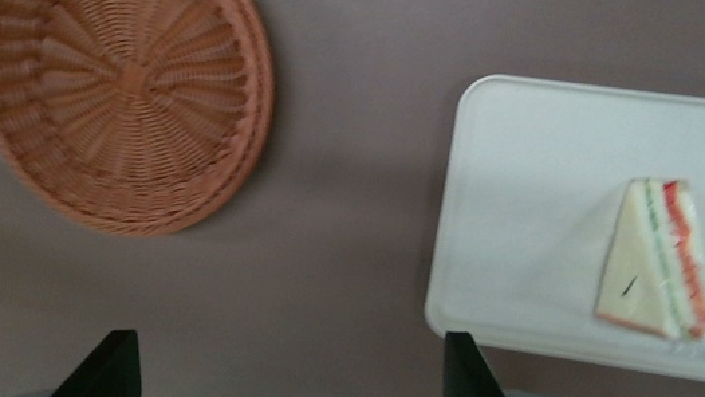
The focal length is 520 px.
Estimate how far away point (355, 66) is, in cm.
49.2
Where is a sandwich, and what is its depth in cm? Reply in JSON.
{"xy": [660, 260], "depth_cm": 43.3}
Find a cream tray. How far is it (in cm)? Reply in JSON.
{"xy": [519, 191], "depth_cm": 49.4}
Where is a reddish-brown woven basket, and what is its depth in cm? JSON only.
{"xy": [123, 69], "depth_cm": 51.0}
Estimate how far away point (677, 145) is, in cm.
46.7
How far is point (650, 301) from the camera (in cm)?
42.5
